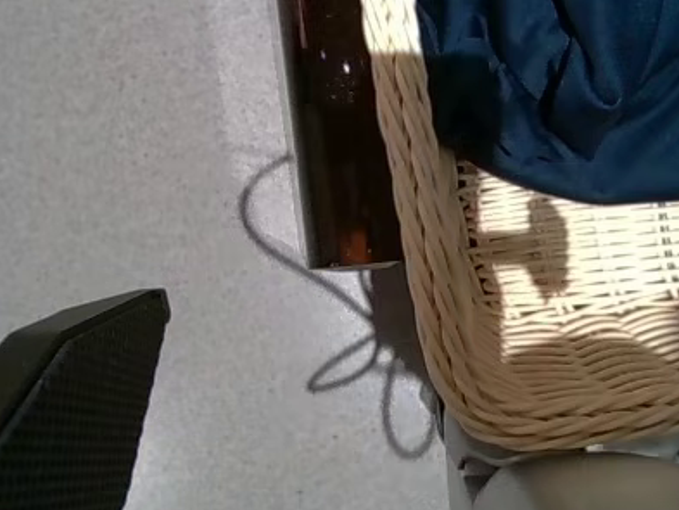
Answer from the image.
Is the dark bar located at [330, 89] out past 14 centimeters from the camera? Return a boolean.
true
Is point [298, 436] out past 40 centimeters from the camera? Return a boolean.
true
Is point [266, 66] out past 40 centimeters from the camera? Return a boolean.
true
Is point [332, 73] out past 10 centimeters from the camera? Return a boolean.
true
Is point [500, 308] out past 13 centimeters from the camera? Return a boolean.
true
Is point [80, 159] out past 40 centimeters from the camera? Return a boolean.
true
